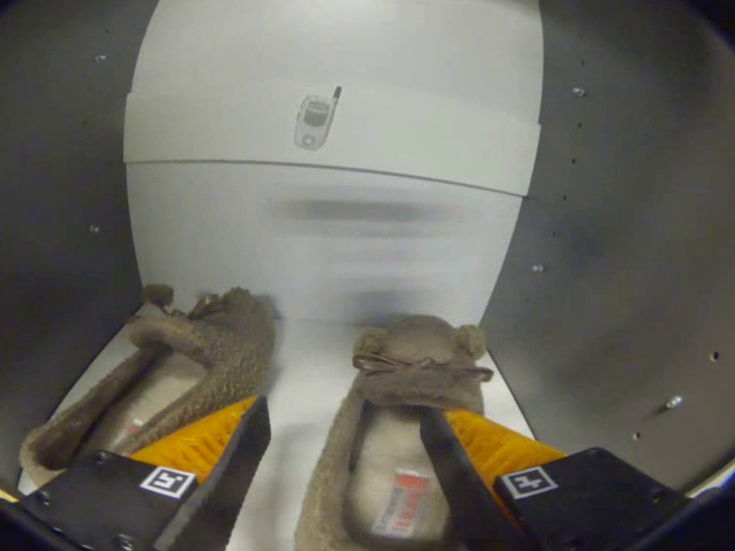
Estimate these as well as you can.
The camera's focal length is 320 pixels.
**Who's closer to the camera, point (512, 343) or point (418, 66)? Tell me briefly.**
Point (418, 66), it seems.

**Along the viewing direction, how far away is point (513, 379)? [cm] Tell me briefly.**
It's 22.4 cm away.

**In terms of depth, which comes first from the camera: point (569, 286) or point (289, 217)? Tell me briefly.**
The closer one is point (569, 286).

